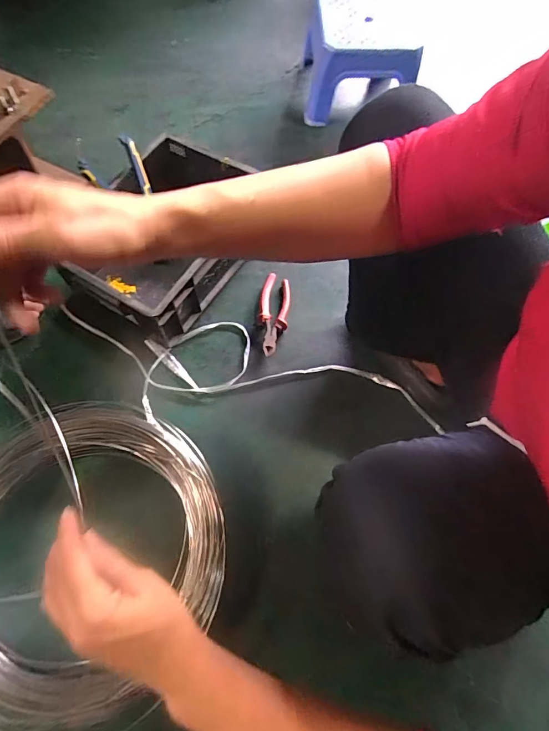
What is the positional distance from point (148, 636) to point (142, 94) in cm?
109.1

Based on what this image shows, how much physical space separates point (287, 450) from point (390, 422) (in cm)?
17.9

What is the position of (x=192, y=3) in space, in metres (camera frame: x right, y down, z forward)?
(-0.245, -1.037, 1.207)

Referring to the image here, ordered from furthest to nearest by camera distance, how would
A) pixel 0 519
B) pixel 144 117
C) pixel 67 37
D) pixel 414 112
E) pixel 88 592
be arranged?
pixel 67 37
pixel 144 117
pixel 0 519
pixel 414 112
pixel 88 592

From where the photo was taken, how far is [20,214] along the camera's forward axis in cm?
21.2

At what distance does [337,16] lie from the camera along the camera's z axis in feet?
3.298

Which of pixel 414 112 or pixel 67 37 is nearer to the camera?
pixel 414 112

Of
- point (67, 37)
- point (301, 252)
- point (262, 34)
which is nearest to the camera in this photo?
point (301, 252)

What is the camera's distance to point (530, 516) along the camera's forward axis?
33.3 centimetres

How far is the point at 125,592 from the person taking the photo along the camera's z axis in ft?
0.889

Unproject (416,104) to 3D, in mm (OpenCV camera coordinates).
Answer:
(132, -246, 410)

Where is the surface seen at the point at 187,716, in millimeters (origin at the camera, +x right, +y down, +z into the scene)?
(-58, 232, 250)

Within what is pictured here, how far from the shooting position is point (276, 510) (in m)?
0.612

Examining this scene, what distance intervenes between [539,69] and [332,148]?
825 mm

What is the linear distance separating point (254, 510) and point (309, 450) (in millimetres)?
134

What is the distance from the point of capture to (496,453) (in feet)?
1.154

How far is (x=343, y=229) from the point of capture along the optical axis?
0.319m

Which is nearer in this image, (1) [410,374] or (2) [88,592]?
(2) [88,592]

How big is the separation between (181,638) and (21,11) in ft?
5.283

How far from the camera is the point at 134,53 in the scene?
108.2cm

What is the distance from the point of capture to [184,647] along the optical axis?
25.9cm

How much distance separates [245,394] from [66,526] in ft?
1.408

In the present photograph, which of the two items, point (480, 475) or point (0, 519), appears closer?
point (480, 475)
